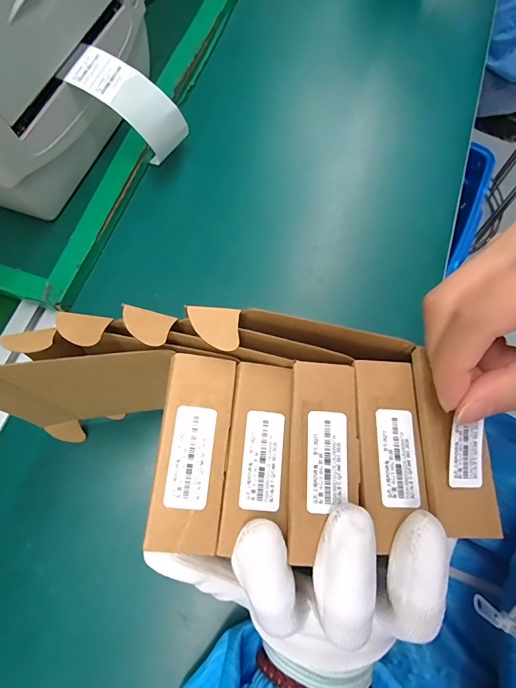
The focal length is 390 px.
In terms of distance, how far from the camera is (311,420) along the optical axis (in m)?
0.161

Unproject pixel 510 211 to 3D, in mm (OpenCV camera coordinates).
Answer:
(817, -430, 1258)

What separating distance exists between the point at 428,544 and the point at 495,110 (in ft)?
2.829

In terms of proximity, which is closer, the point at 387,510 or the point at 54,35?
the point at 387,510

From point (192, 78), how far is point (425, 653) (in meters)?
0.583

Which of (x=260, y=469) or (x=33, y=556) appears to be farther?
(x=33, y=556)

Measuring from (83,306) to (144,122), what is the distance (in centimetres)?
29.1

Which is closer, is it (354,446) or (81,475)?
(354,446)

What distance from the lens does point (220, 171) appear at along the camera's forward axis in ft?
2.098

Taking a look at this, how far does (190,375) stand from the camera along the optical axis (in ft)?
0.551

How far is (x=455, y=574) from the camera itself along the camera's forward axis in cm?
34.3

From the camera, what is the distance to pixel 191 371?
169 millimetres

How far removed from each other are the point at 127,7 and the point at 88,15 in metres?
0.042

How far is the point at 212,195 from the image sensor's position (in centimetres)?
65.9

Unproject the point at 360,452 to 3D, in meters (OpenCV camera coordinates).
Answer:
(0.043, 0.045, 0.162)

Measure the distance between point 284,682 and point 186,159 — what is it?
641 mm

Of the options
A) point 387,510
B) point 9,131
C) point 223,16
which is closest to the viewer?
point 387,510

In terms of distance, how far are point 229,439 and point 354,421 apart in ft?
0.174

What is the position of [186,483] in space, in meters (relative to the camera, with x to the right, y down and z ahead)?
(-0.028, 0.055, 0.153)

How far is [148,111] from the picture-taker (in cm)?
31.2

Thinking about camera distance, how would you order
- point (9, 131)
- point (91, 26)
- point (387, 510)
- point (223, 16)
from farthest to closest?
1. point (223, 16)
2. point (91, 26)
3. point (9, 131)
4. point (387, 510)

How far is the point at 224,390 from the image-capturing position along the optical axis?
0.169m

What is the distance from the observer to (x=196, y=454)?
0.158 meters
